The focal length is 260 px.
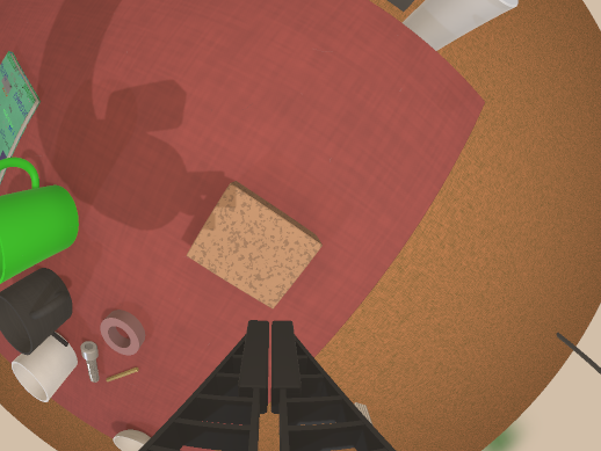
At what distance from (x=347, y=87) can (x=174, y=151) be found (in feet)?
0.555

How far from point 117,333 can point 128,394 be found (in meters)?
0.130

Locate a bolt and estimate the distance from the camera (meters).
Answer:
[91, 358], 0.230 meters

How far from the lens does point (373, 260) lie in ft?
0.846

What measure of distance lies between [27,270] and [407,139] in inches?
19.76

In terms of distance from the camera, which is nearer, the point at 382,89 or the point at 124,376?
the point at 382,89

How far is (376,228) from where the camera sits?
0.823 ft

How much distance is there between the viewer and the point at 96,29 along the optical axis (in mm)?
169

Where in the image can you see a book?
(7, 126)

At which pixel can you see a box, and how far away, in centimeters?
(254, 245), 20.6 centimeters

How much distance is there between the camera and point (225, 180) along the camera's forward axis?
0.742 ft

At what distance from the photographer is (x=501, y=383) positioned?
168.3cm

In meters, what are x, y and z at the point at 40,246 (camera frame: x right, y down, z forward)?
(-0.239, 0.014, 0.155)

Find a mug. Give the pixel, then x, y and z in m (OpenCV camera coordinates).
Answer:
[20, 225], at (-0.234, -0.006, 0.129)

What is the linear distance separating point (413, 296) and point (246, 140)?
1339 mm

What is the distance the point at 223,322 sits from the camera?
0.844 feet

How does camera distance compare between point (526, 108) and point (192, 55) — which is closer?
point (192, 55)

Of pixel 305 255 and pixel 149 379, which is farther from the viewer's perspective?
pixel 149 379

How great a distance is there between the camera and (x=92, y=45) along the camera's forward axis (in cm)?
17.3

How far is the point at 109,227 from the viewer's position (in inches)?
8.72

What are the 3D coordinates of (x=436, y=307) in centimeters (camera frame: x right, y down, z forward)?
(80.3, 45.8, 133.4)
